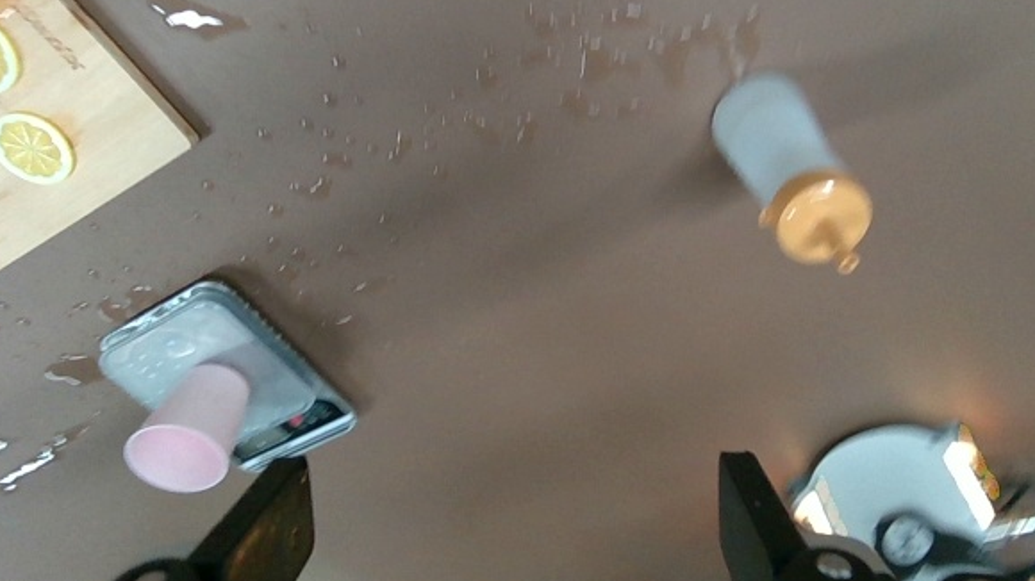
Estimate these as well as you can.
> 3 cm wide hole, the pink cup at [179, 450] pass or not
No.
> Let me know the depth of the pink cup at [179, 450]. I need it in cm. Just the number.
53.4
